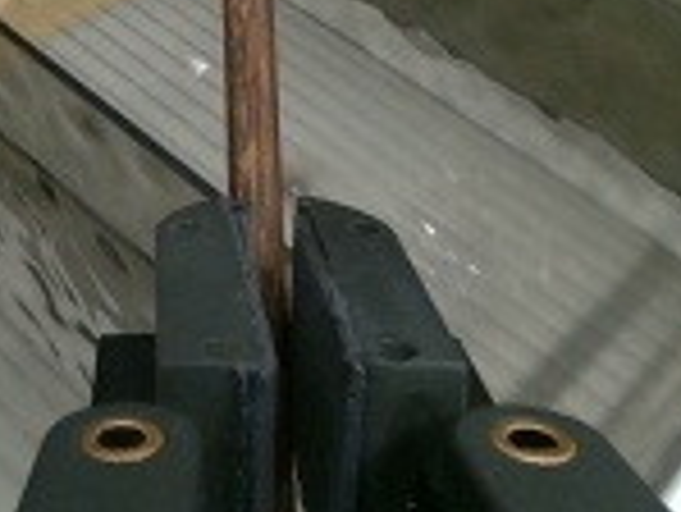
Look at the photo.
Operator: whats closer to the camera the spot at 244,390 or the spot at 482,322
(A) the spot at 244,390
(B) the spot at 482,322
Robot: (A) the spot at 244,390
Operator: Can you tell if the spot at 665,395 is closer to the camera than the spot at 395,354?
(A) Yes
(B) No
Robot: (B) No
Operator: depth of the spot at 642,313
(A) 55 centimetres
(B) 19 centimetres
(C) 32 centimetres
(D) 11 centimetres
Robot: (C) 32 centimetres
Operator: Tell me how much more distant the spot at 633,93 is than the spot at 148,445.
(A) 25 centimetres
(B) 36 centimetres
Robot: (A) 25 centimetres
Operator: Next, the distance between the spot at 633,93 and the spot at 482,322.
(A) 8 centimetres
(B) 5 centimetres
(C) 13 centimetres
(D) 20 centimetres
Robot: (A) 8 centimetres
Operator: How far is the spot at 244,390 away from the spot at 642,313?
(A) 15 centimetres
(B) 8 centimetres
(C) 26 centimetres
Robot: (C) 26 centimetres
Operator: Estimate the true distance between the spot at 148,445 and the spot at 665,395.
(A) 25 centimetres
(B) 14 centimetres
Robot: (A) 25 centimetres
